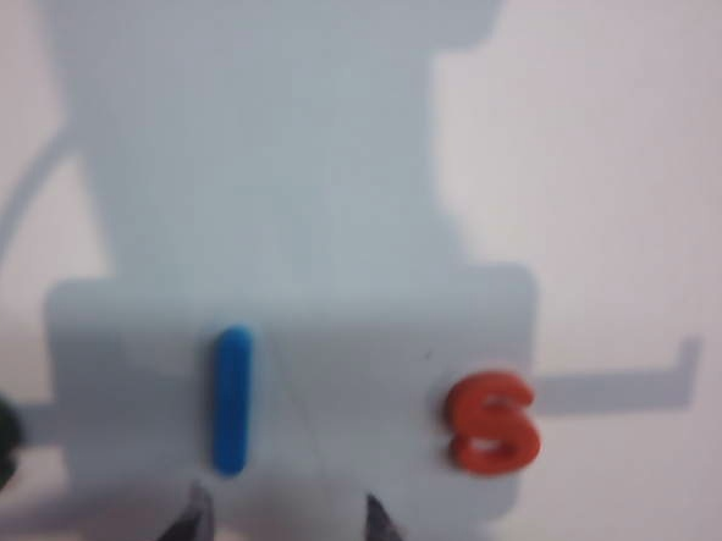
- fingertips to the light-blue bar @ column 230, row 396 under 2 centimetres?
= Nope
